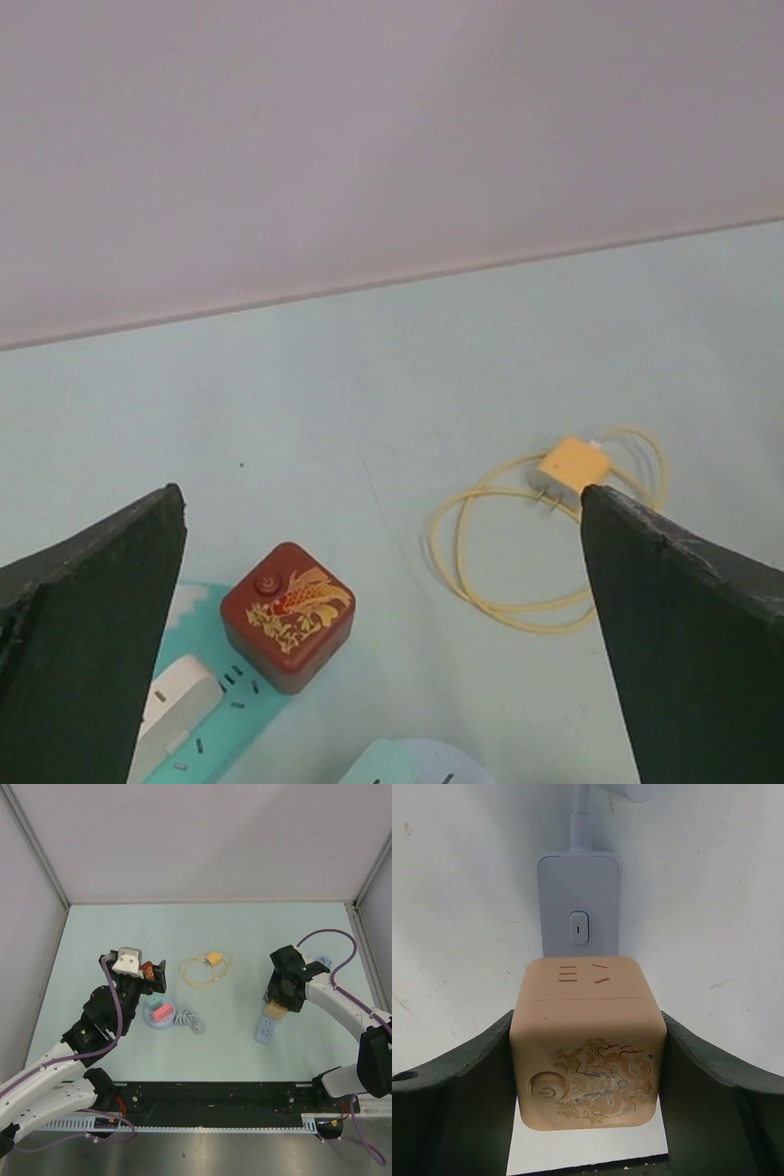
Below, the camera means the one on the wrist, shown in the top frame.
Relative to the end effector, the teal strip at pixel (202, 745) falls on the left.
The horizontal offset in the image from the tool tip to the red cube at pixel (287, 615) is 5.2cm left.
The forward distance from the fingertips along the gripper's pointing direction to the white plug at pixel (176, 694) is 2.5cm.
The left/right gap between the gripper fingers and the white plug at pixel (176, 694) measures 10.2cm left.
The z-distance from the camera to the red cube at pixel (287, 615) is 35.5cm.
